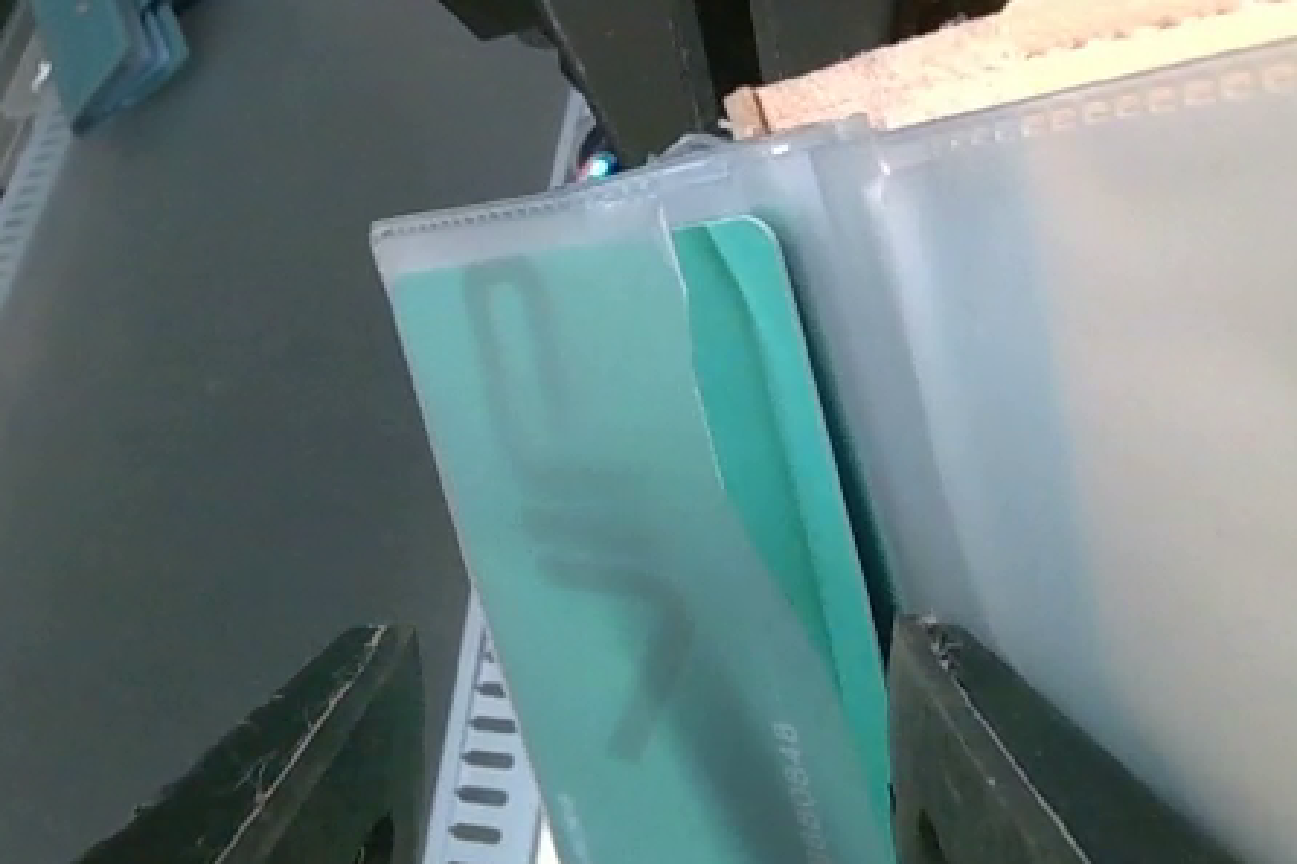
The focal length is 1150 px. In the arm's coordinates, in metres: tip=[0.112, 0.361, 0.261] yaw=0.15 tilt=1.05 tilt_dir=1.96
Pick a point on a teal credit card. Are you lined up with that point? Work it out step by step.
Teal credit card: pixel (658, 612)
Going straight down, the gripper lands at: (718, 721)
Offset right in the image ~ -0.004 m
Offset up in the image ~ 0.010 m
Image right, in the arm's axes = (cos(yaw), sin(yaw)) = (cos(0.15), sin(0.15)) = (0.989, 0.149)
Image up, in the arm's axes = (-sin(yaw), cos(yaw)) = (-0.149, 0.989)
Move = offset right * image right + offset up * image up = -0.004 * (0.989, 0.149) + 0.010 * (-0.149, 0.989) = (-0.005, 0.009) m
Goal = tip + move = (0.112, 0.361) + (-0.005, 0.009) = (0.107, 0.370) m
Distance to move = sqrt((-0.005)**2 + 0.009**2) = 0.010 m
Lined up (within 0.02 m)? 0.010 < 0.02, so yes
